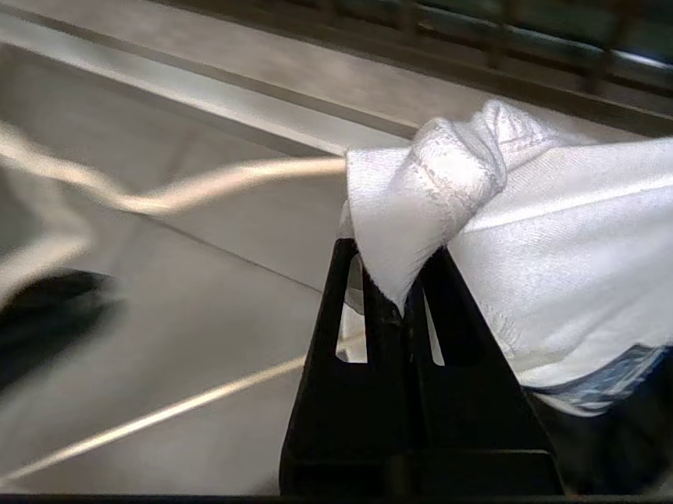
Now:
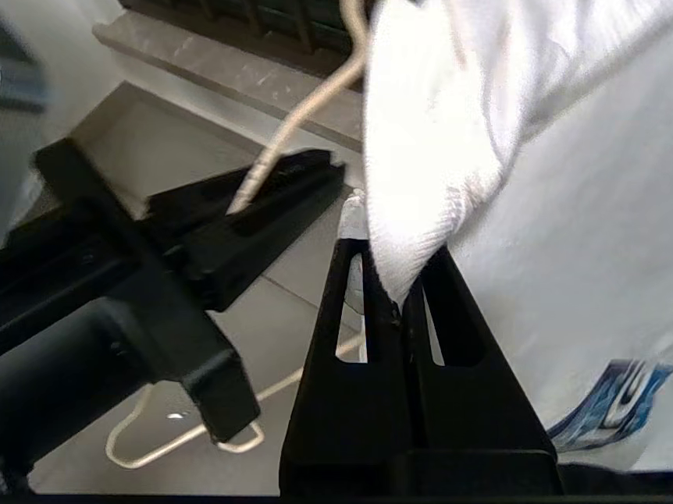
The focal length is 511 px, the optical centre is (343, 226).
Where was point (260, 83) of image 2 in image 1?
[152, 30]
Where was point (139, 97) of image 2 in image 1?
[23, 59]
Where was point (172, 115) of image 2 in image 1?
[63, 74]
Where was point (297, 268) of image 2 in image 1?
[221, 223]
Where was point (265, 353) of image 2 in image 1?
[199, 314]
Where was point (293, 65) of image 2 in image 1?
[180, 4]
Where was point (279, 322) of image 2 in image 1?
[210, 280]
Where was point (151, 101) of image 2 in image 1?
[36, 61]
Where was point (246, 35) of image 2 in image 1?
out of view
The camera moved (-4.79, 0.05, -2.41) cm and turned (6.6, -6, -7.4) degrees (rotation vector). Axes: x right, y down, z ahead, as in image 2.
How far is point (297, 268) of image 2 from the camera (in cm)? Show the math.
Match in image 1: (221, 223)
Lens distortion: small
With the camera's turn undone = (221, 223) rotated by (-6.6, 6, 7.4) degrees = (273, 269)
Shift in x = 273 − 297 = -24 px
Pixels from centre = 273 − 343 = -70 px
Depth = (focal length × move right − pixels from centre × move ahead) ÷ shift = (511 × (-4.79) − (-70) × (-2.41)) ÷ (-24) = (-2447.69 − 168.7) ÷ (-24) = -2616.39 ÷ (-24) = 109.0 cm
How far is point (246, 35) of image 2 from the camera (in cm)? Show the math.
Match in image 1: out of view, so can't triangulate
Depth ≈ 100.5 cm
